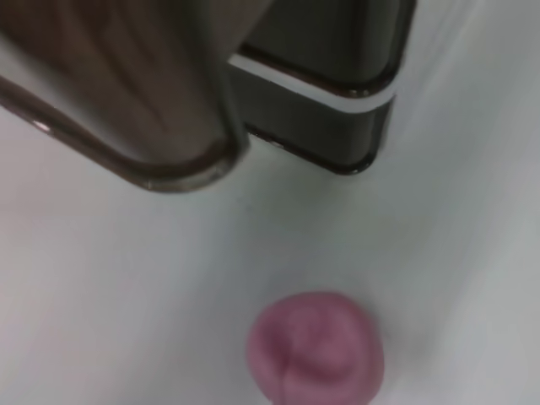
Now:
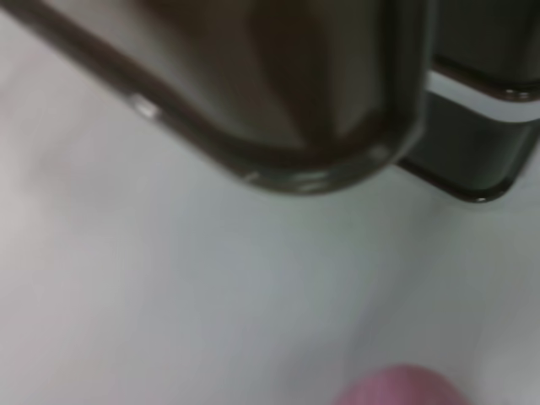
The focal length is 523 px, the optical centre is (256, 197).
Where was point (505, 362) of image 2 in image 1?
[385, 299]
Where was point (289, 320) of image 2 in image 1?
[211, 293]
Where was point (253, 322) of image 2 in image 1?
[180, 300]
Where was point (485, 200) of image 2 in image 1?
[357, 171]
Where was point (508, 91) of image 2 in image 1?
[352, 91]
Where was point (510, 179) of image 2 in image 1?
[372, 153]
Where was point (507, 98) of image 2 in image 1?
[352, 96]
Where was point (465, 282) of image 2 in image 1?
[348, 240]
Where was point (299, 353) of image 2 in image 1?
[222, 320]
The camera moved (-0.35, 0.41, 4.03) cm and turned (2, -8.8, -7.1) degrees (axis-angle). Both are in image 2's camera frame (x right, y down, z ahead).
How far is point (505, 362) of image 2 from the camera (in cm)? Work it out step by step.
In image 1: (385, 299)
Lens distortion: small
Without the rotation = (385, 299) rotated by (-2, 8.8, 7.1) degrees = (460, 345)
Parallax in x = 460 - 505 = -45 px
Pixels from centre = 460 - 256 = 204 px
Depth = (focal length * move right - pixels from centre * move ahead) / parallax = (523 * (-0.35) - 204 * 4.03) / (-45) = (-183.05 - 822.12) / (-45) = -1005.17 / (-45) = 22.3 cm
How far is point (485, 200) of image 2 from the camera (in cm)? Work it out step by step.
In image 1: (357, 171)
Lens distortion: small
Without the rotation = (357, 171) rotated by (-2, 8.8, 7.1) degrees = (445, 207)
Parallax in x = 445 - 485 = -40 px
Pixels from centre = 445 - 256 = 189 px
Depth = (focal length * move right - pixels from centre * move ahead) / parallax = (523 * (-0.35) - 189 * 4.03) / (-40) = (-183.05 - 761.67) / (-40) = -944.72 / (-40) = 23.6 cm
